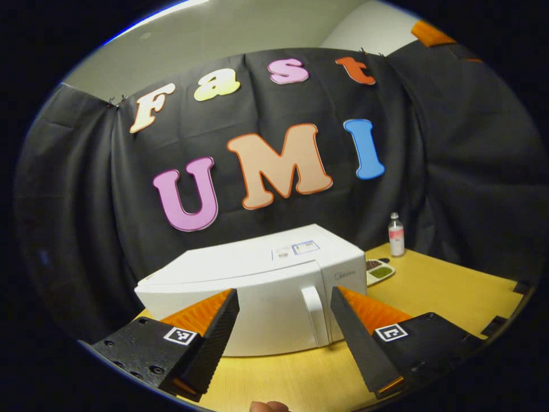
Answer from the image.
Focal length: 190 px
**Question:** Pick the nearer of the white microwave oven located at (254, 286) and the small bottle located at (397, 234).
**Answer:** white microwave oven

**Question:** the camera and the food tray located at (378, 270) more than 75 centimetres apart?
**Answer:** no

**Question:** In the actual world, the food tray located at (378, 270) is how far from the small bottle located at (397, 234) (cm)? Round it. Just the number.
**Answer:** 15

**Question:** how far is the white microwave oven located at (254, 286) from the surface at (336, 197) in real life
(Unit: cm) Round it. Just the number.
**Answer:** 52

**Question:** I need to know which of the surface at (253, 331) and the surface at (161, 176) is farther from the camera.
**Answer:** surface at (161, 176)

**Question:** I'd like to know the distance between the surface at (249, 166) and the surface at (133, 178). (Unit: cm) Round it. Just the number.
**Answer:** 55

